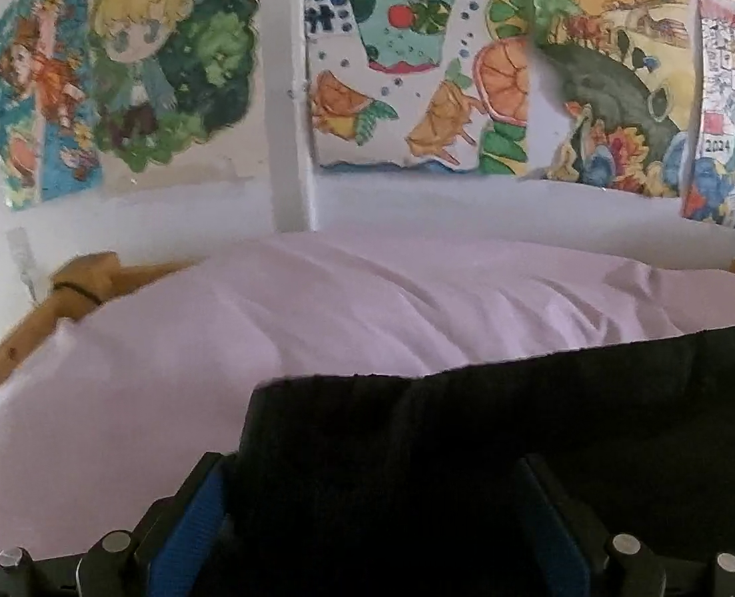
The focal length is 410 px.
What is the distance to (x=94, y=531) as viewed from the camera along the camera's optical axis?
0.485 feet

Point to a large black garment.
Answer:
[598, 430]

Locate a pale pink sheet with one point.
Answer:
[132,378]

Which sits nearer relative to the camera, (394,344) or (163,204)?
(394,344)

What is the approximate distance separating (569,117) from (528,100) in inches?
2.33

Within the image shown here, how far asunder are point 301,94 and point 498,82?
0.230 m

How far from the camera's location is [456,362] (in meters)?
0.306

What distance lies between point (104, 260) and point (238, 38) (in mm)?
348

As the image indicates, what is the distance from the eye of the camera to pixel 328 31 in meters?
0.397

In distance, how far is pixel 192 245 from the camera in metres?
0.532

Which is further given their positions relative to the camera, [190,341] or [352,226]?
[352,226]

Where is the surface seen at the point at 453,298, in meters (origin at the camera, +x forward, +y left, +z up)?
(0.348, -0.074, 0.001)

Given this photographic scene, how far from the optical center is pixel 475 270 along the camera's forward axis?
1.312ft

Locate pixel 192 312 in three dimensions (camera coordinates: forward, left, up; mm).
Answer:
(307, 140, -9)

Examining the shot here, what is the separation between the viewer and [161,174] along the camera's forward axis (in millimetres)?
481

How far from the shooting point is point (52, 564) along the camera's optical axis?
0.182 feet

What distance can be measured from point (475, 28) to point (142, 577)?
0.528 m

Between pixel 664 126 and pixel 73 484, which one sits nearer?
pixel 73 484

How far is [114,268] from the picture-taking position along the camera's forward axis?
1.640ft
